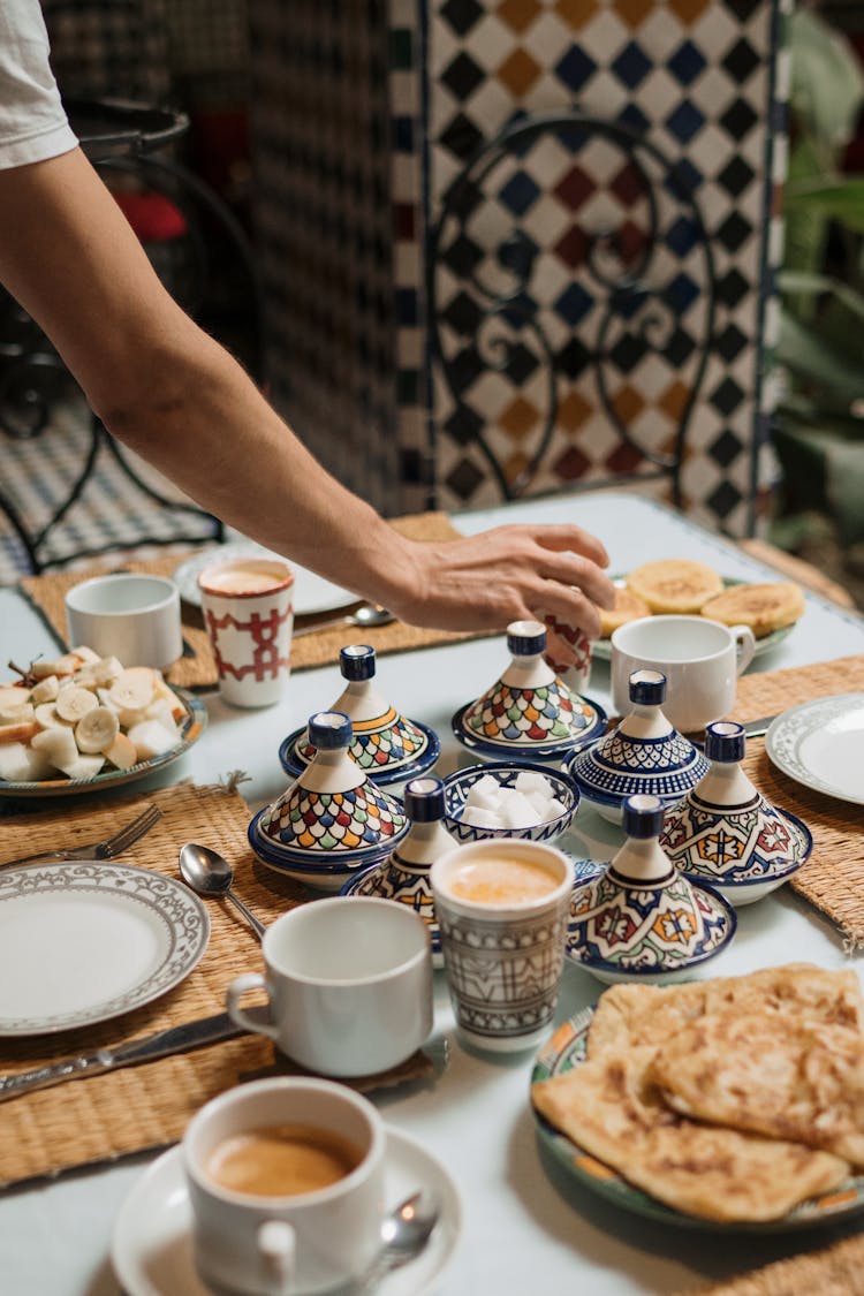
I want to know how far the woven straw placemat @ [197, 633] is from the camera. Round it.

1.7 metres.

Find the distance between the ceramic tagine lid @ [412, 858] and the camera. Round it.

1.2 metres.

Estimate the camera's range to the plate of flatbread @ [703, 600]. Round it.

1.6 metres.

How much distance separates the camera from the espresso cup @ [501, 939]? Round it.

1.1 metres.

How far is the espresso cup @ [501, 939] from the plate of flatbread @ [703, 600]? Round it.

0.6 metres.

